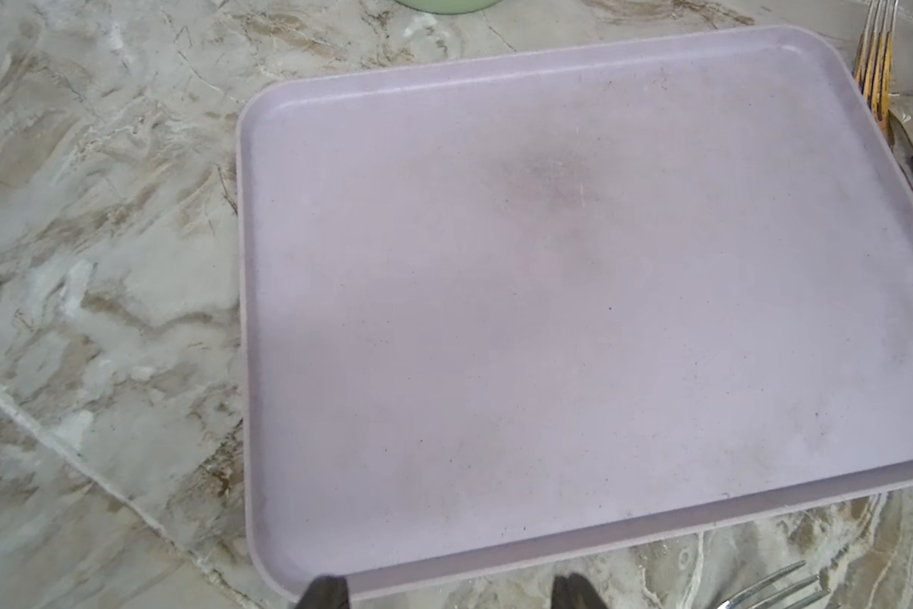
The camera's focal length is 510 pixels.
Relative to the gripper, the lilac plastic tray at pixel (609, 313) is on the right.
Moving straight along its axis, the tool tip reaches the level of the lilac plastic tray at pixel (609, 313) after 17.8 cm.
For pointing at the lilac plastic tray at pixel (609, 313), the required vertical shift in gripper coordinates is down.
